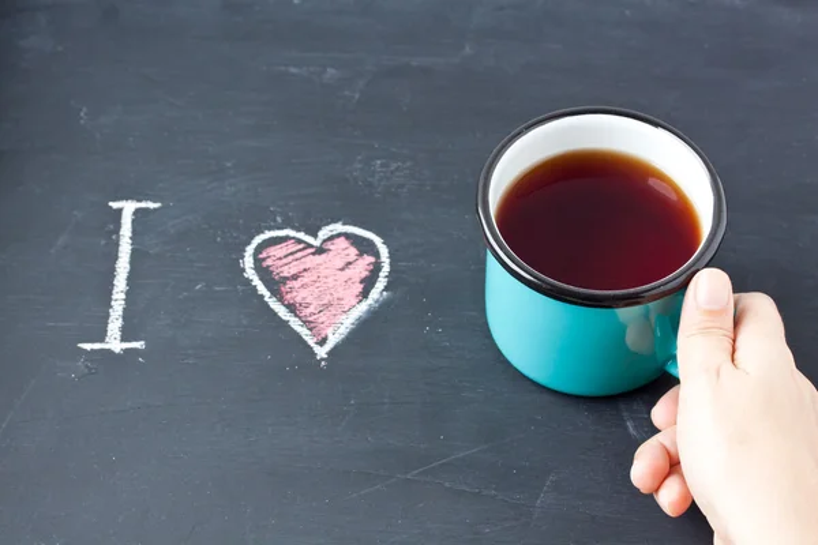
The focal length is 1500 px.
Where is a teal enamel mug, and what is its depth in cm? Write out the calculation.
Position in the image: (586, 315)
Edge pixels: (573, 394), (616, 108)
Span in pixels = √((616 − 573)² + (394 − 108)²) = 289 px
Real span ≈ 10.3 cm
Distance from the camera = focal length × real span ÷ span in pixels = 1500 × 10.3 ÷ 289 = 53.5 cm
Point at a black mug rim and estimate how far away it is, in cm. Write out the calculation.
Position in the image: (584, 292)
Edge pixels: (477, 207), (720, 243)
Span in pixels = √((720 − 477)² + (243 − 207)²) = 246 px
Real span ≈ 8.2 cm
Distance from the camera = focal length × real span ÷ span in pixels = 1500 × 8.2 ÷ 246 = 50.0 cm
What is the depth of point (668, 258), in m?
0.532
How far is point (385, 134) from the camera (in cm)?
62.1
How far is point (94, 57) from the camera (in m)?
0.640
